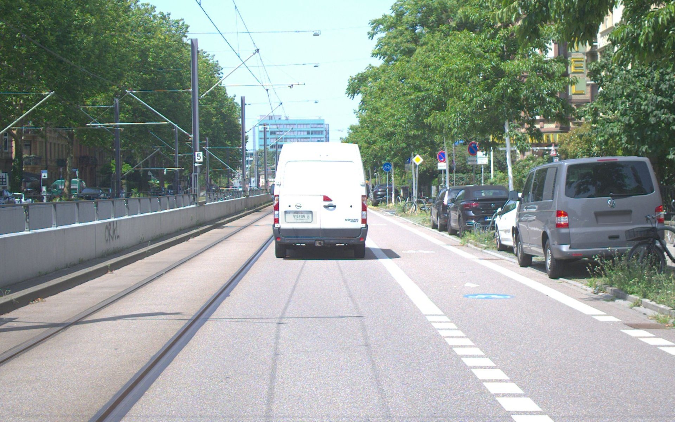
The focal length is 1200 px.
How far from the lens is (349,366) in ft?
34.9

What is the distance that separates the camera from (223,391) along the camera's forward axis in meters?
9.30

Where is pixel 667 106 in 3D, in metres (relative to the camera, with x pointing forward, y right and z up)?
(27.64, 7.62, 2.28)

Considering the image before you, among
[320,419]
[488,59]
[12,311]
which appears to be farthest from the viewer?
[488,59]

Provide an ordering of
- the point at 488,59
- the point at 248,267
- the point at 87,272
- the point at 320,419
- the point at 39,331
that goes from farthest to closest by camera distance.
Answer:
the point at 488,59 → the point at 248,267 → the point at 87,272 → the point at 39,331 → the point at 320,419

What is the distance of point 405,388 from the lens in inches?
375

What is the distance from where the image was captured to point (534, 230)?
882 inches

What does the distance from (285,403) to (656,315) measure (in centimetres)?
746

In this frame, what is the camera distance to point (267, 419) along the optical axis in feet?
27.0

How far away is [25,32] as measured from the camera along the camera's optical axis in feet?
214

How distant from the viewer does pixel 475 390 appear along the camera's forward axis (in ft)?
31.3

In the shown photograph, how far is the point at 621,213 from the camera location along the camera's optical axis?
1945 cm

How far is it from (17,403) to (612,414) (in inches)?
168

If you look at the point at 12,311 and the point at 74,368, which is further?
the point at 12,311

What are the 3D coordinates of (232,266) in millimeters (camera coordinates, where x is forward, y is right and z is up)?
(24091, -2064, -1182)

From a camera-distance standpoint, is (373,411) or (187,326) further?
(187,326)

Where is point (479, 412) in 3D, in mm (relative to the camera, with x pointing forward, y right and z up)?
(8461, 1011, -1434)

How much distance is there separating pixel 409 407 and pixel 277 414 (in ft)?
3.15

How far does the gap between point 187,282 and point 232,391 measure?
36.3ft

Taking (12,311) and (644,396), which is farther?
(12,311)

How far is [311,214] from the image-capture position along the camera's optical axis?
25.0 meters

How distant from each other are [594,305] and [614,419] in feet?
26.3

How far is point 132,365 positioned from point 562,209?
10.8 metres
